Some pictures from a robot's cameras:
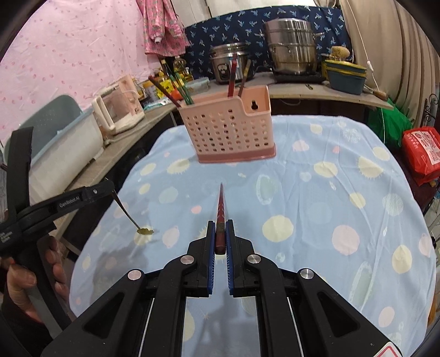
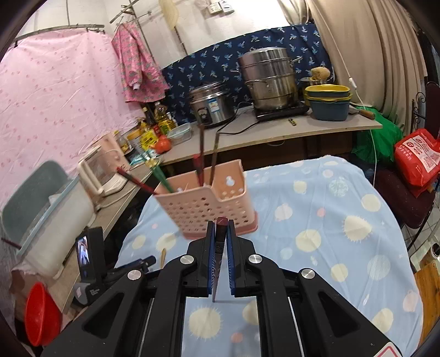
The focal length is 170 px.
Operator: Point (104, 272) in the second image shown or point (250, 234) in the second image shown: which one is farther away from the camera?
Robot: Point (250, 234) in the second image shown sits farther back.
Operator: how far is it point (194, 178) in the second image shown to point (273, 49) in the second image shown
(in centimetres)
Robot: Just about 70.0 centimetres.
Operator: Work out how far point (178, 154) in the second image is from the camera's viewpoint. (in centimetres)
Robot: The camera is 83.0 centimetres from point (178, 154) in the second image.
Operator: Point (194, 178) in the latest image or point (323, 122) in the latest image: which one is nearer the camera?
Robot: Closer: point (194, 178) in the latest image
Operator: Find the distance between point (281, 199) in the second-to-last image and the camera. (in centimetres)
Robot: Close to 27.3 centimetres.
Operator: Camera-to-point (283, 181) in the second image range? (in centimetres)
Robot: Approximately 42.2 centimetres.
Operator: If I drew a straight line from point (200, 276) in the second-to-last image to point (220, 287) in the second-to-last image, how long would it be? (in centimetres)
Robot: roughly 15.7 centimetres
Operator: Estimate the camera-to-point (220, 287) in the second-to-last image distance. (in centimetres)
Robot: It's 19.5 centimetres away.
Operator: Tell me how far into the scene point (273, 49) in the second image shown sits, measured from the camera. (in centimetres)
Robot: I'd say 57.0 centimetres.
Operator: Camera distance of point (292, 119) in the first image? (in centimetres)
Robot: Around 44.7 centimetres.
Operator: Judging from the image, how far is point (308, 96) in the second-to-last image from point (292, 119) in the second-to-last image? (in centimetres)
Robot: Close to 25.5 centimetres.
